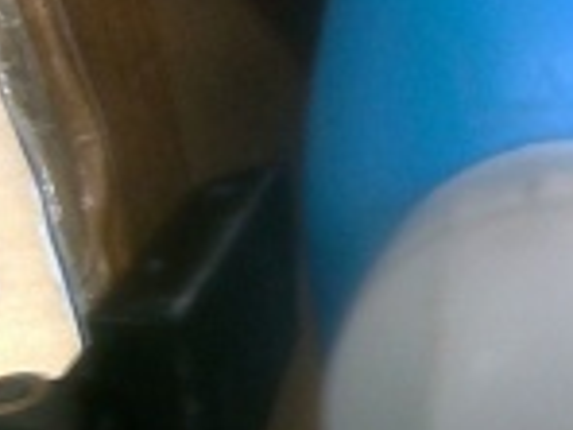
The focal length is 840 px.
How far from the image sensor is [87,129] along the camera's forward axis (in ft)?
0.307

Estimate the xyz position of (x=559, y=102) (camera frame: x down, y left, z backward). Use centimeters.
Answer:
(-0.9, -2.2, -6.5)

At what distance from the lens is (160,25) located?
0.356 ft

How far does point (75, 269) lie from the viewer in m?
0.080

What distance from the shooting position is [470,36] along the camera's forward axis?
2.71 inches

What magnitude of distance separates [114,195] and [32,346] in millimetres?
288

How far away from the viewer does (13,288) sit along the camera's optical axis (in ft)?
1.122

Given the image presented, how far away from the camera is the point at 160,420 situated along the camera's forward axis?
0.075 metres

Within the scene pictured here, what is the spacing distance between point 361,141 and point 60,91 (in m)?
0.033

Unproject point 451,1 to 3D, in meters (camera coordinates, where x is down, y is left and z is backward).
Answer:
(-0.018, -0.014, -0.070)

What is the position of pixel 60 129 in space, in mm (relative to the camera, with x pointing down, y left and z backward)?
(-9, 22, -91)

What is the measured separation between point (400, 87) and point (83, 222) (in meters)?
0.030

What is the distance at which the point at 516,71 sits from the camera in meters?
0.067

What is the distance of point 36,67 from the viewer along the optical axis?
8.8 cm

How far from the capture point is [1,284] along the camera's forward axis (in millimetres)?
342
